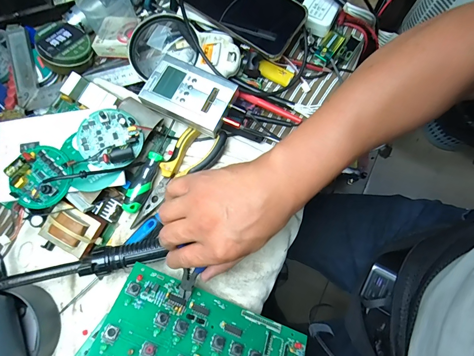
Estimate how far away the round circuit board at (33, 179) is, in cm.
34.0
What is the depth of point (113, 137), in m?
0.335
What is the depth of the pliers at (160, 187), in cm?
36.7
